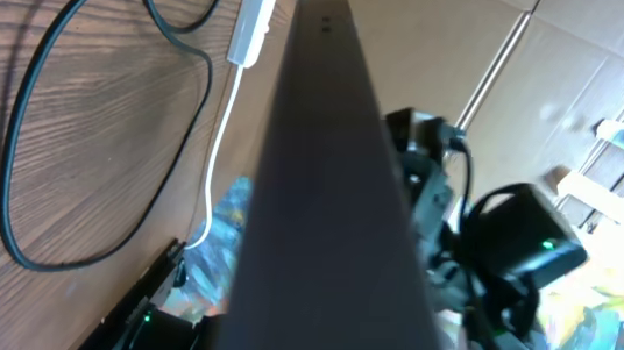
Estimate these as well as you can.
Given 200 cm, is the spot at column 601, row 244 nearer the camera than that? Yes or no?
Yes
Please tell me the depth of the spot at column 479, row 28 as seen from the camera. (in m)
I'd say 0.806 m.
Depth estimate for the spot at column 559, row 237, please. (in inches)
Looks like 10.4 in.
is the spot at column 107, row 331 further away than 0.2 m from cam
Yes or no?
Yes
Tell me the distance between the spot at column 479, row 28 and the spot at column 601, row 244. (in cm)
roughly 65.5 cm
